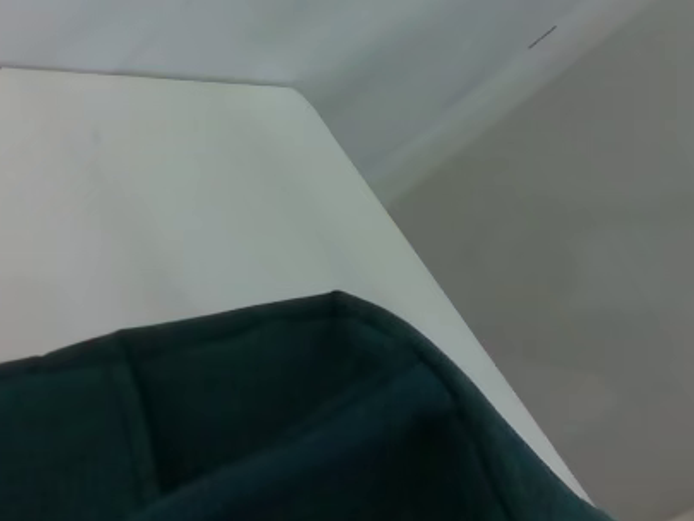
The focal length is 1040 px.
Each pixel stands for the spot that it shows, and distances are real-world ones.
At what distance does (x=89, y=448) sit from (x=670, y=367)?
130.4 cm

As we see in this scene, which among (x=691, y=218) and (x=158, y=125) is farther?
(x=691, y=218)

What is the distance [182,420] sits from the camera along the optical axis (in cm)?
44.5

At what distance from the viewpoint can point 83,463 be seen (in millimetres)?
405

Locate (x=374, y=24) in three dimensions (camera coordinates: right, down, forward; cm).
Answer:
(2.2, -19.0, 83.4)

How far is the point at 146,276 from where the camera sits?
0.56 metres

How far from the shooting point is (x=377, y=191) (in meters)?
1.49

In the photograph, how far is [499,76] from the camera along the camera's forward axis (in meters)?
1.27

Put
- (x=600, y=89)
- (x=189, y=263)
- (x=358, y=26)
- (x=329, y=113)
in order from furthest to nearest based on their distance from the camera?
1. (x=600, y=89)
2. (x=329, y=113)
3. (x=358, y=26)
4. (x=189, y=263)

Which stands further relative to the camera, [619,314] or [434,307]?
[619,314]

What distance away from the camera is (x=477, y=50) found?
109.7 cm

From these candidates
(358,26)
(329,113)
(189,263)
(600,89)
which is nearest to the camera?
(189,263)

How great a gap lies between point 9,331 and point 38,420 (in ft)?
0.20

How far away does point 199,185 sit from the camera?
2.158 feet

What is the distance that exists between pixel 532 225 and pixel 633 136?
198mm

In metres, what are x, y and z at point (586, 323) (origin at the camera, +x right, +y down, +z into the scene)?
(0.362, 0.094, 1.599)

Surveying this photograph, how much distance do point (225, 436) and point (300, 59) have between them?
1.432 feet

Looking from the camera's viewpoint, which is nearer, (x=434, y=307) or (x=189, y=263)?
(x=189, y=263)

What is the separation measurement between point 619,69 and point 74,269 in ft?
3.72

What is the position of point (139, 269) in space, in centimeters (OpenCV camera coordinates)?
(-11.0, 0.5, 55.4)

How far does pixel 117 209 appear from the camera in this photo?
0.57m

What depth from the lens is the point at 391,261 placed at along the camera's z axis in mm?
835

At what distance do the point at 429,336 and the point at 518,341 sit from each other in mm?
862
